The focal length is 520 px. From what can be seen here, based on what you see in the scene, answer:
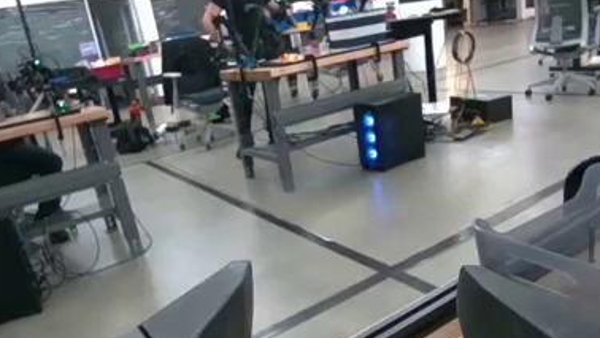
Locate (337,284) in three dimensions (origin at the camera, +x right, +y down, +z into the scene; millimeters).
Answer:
(161, 499, 2180)

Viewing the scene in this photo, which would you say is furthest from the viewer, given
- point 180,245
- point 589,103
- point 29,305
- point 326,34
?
point 589,103

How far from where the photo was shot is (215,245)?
278.3 centimetres

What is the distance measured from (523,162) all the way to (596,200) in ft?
9.599

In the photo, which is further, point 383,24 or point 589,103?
point 589,103

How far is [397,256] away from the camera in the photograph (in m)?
2.317

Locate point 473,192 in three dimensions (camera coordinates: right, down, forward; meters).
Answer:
(0.980, 0.137, 2.878)

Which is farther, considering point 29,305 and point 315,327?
point 29,305

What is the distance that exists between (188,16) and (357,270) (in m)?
3.329

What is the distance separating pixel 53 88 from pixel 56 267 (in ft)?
3.151

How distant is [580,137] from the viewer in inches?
134.34

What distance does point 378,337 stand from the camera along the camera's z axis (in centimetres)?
38.0

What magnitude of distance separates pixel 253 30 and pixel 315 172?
104.7 centimetres

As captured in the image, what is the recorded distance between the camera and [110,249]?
2.979m

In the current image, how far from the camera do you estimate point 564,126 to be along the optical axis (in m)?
3.681

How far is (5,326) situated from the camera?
2318 mm

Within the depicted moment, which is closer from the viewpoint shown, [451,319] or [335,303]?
[451,319]

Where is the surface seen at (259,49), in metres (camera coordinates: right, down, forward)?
(-0.252, -0.739, 3.290)

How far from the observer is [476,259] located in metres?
2.186

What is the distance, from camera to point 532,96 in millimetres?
4601

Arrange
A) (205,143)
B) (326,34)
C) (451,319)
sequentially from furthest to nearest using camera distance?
(205,143), (326,34), (451,319)

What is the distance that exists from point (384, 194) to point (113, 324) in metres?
1.671

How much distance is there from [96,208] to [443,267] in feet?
6.619
